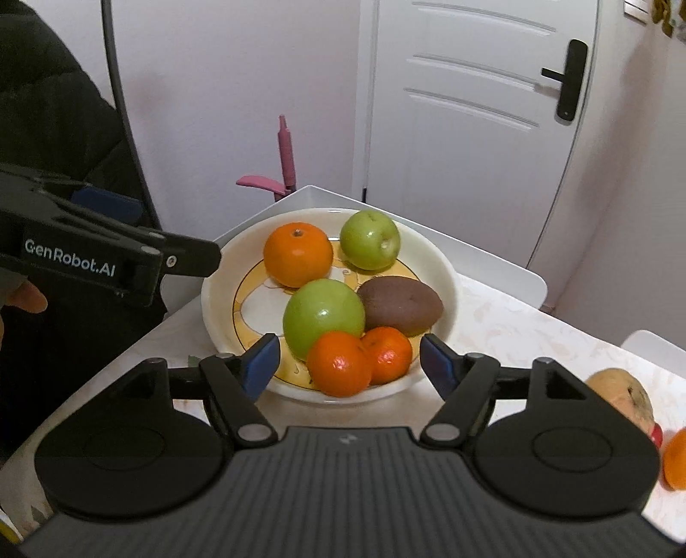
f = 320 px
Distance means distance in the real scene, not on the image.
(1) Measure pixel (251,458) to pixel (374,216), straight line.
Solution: 237 millimeters
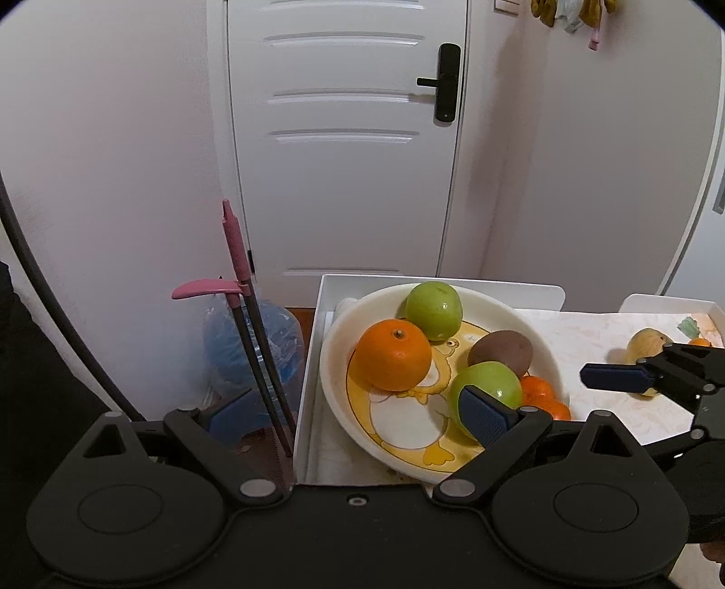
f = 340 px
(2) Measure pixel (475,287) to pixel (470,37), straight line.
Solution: 966 millimeters
